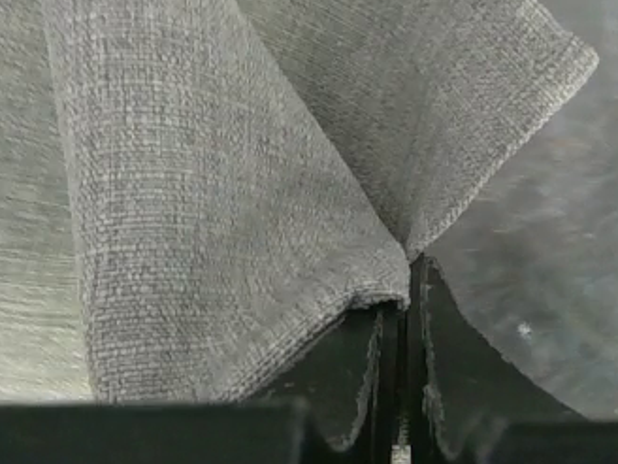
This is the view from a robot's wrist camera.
Give me the range from the camera to pixel 434,117.
Pixel 434,117 sits about 15.3 cm away.

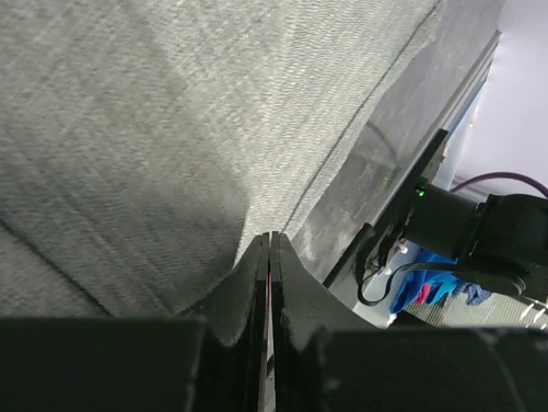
Give me the range from the camera to pixel 41,122.
Pixel 41,122 sits about 8.0 cm away.

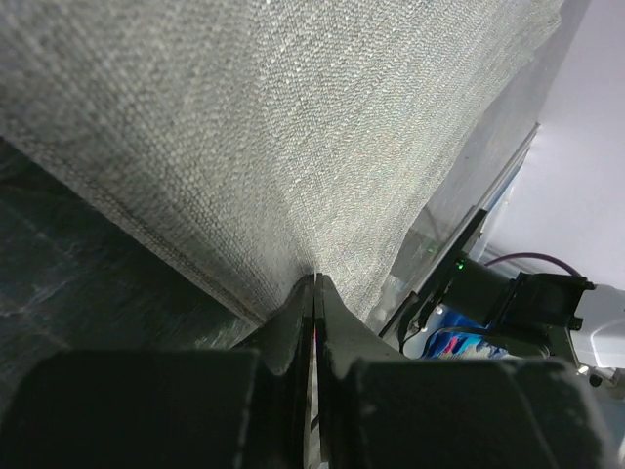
Give me the range from the camera to pixel 348,209.
Pixel 348,209 sits about 15.4 cm away.

